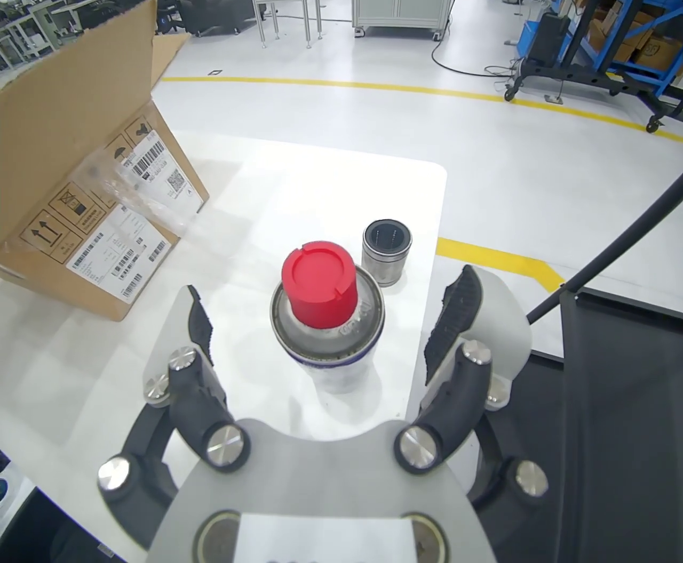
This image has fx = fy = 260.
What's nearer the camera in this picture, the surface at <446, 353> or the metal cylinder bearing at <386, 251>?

the surface at <446, 353>

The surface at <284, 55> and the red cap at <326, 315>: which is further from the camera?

the surface at <284, 55>

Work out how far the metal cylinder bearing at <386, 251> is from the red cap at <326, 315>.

16.8 cm

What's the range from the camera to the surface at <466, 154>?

149.4 cm

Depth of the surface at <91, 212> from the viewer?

25.9 cm

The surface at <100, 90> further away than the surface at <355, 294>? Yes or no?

yes

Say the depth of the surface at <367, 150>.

159.9 cm

